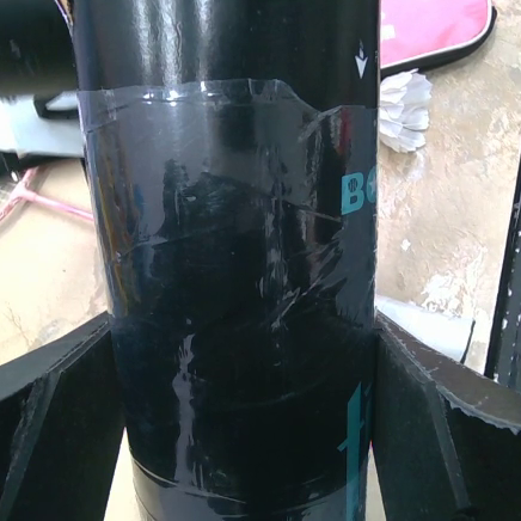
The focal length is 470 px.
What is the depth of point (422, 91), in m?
0.391
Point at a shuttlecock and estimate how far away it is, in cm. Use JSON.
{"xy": [404, 91], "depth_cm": 36.1}
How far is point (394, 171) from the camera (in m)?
0.397
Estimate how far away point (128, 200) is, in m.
0.084
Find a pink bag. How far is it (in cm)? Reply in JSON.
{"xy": [439, 16], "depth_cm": 42.7}
